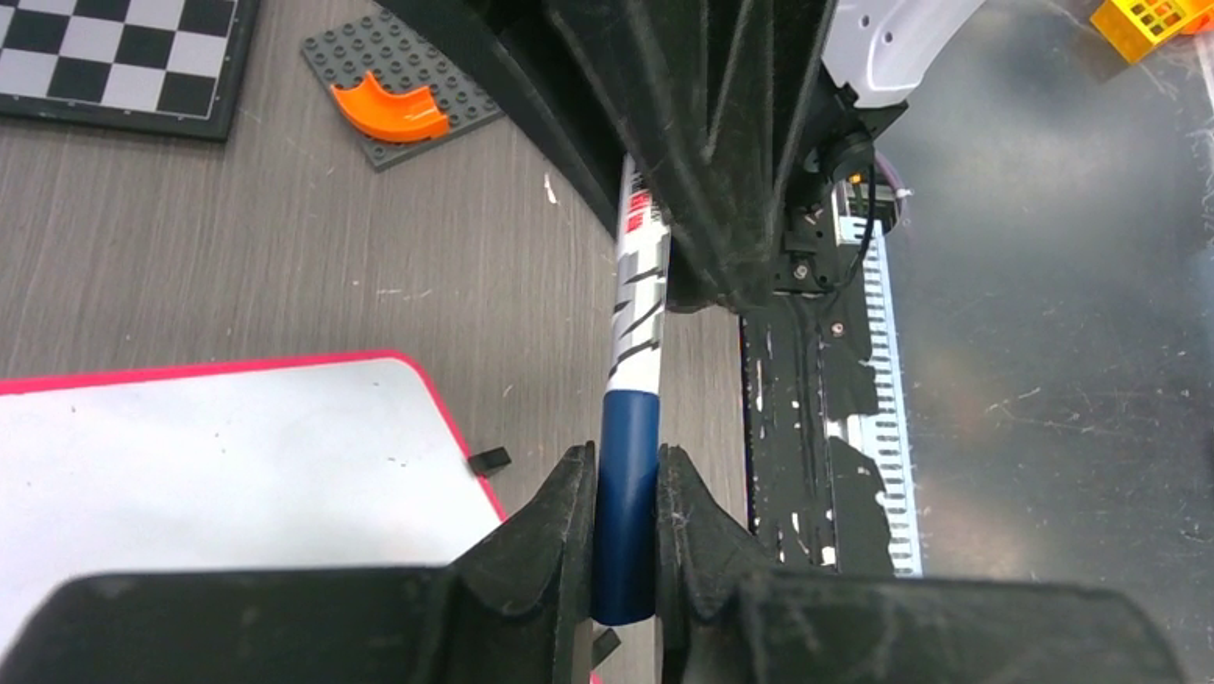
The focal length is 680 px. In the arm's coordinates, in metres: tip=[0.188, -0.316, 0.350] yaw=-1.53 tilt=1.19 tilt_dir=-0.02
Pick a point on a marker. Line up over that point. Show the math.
Marker: at (628, 452)
Spot straight below the gripper: (618, 459)
Error right in the image ≈ -0.001 m
Error up in the image ≈ -0.004 m
Image right, in the arm's axes = (cos(yaw), sin(yaw)) = (cos(-1.53), sin(-1.53)) = (0.041, -0.999)
Image up, in the arm's axes = (-sin(yaw), cos(yaw)) = (0.999, 0.041)
Move = error right * image right + error up * image up = -0.001 * (0.041, -0.999) + (-0.004) * (0.999, 0.041) = (-0.004, 0.001) m
Target = tip + move = (0.188, -0.316) + (-0.004, 0.001) = (0.184, -0.315) m
Distance to move = sqrt((-0.004)^2 + 0.001^2) = 0.004 m
Lined up to begin with (within 0.02 m)? 0.004 < 0.02, so yes
